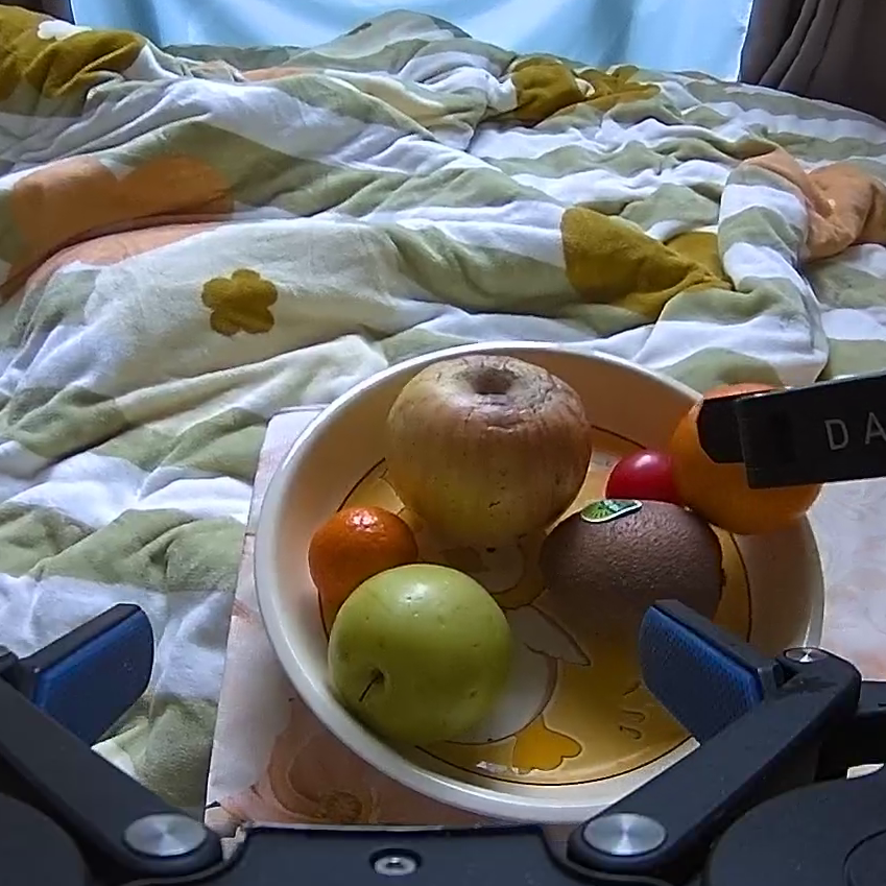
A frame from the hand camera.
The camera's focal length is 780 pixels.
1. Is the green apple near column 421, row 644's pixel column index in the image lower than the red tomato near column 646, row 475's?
yes
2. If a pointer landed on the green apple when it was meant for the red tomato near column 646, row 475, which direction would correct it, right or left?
right
